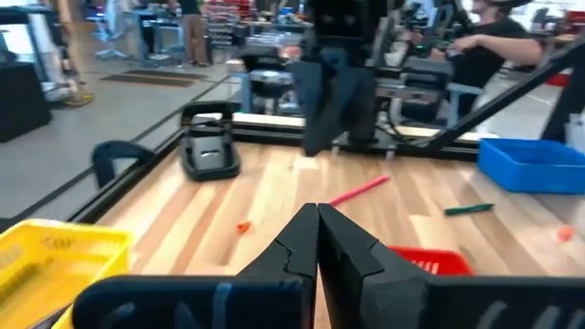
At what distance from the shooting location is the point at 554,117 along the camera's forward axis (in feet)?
1.775

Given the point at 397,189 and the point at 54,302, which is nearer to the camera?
the point at 54,302

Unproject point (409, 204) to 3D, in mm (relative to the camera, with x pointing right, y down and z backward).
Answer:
(173, 56, -442)

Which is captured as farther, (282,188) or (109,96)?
(109,96)

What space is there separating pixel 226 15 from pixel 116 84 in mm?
2172

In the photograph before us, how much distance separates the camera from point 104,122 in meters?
2.982

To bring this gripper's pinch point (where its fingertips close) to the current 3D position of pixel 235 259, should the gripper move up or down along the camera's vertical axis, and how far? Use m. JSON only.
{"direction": "down", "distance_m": 0.083}

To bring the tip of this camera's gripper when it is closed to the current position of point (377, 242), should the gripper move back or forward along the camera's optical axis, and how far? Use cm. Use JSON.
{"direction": "back", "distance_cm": 3.6}

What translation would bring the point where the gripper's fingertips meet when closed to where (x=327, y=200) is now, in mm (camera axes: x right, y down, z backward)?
(39, 31, -332)

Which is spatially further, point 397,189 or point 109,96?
point 109,96

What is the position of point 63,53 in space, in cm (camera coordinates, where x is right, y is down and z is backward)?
(-283.0, -139.1, -358.6)

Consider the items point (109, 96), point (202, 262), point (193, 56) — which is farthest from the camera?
point (193, 56)

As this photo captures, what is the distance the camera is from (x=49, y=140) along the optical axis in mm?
2580

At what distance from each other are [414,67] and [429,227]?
22.9cm

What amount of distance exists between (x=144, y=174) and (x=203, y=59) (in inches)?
208.26

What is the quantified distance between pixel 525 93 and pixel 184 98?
3885 mm

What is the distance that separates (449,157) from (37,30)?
4.367 m

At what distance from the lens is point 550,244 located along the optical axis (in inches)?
14.79

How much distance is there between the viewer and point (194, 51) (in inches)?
200.76

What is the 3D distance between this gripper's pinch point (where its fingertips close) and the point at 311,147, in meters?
0.139

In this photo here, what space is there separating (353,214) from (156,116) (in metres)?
3.269

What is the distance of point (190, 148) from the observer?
1.774 ft

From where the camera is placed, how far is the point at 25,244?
0.904 feet

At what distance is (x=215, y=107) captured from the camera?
494 millimetres

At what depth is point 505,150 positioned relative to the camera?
54.5cm

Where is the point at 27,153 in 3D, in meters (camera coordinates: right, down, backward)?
(-2.145, -0.112, -2.355)

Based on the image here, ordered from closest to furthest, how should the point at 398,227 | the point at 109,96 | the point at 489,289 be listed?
1. the point at 489,289
2. the point at 398,227
3. the point at 109,96
